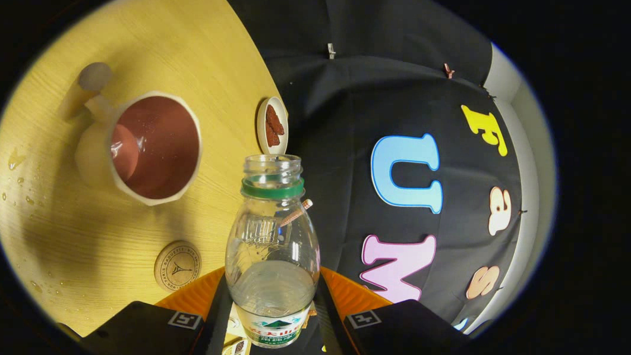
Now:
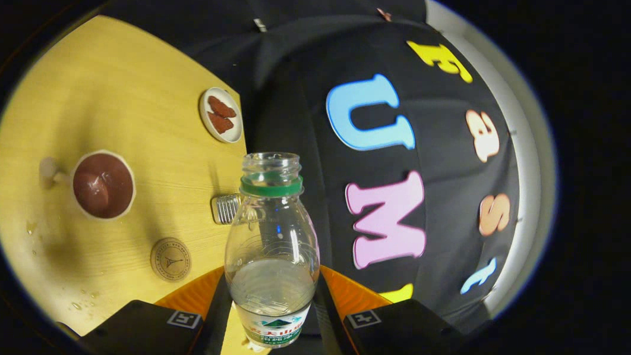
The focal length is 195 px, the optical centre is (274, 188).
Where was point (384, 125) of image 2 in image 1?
[419, 186]
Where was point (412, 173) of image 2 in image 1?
[429, 237]
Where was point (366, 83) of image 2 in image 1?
[414, 140]
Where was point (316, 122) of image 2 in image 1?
[356, 166]
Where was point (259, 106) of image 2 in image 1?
[305, 134]
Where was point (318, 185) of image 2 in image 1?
[340, 229]
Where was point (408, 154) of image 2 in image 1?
[431, 219]
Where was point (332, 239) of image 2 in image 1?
hidden
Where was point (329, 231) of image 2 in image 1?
hidden
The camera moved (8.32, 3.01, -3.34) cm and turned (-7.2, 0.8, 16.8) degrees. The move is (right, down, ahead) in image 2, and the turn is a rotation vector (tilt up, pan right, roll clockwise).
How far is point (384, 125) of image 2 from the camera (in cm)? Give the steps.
Match in image 1: (419, 186)
Lens distortion: too large to triangulate
Estimated depth ≈ 58.3 cm
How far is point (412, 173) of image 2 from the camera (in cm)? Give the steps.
Match in image 1: (429, 237)
Lens distortion: too large to triangulate
Estimated depth ≈ 56.2 cm
